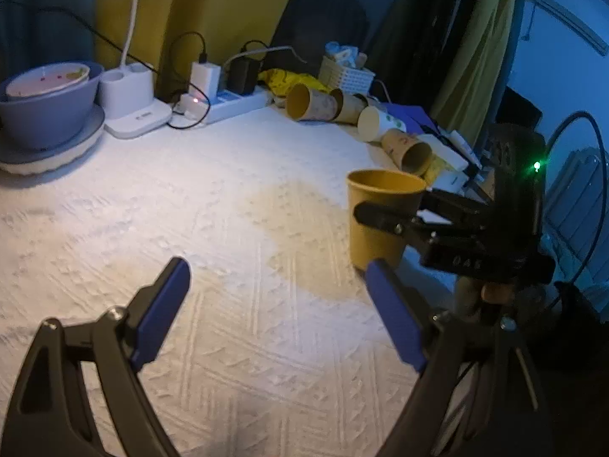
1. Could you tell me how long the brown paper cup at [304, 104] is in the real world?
about 4.0 inches
